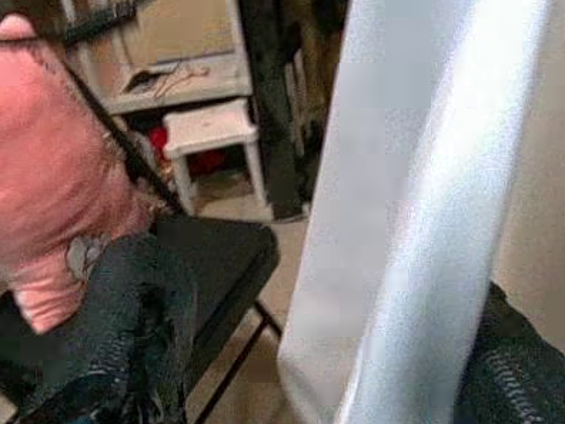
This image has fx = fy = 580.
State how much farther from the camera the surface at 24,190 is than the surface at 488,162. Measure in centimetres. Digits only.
67.3

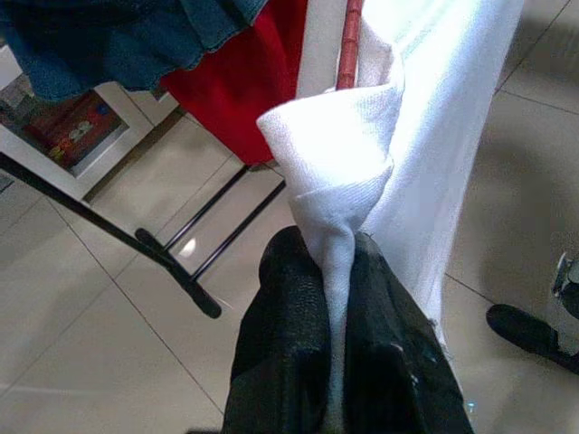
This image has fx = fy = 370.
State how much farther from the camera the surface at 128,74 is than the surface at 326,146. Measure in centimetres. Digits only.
61.7

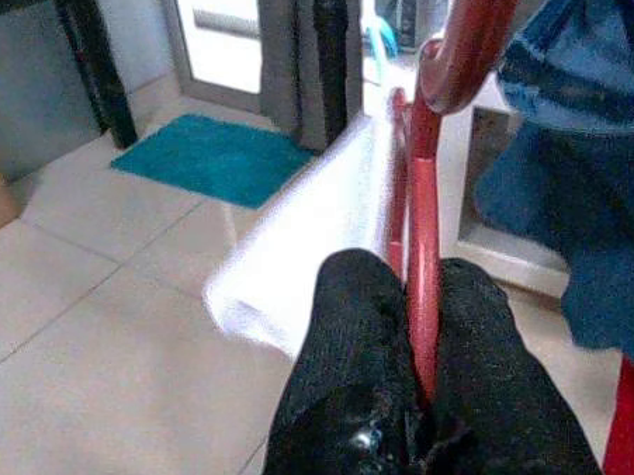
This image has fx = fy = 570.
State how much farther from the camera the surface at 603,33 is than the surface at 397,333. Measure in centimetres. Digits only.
35.4

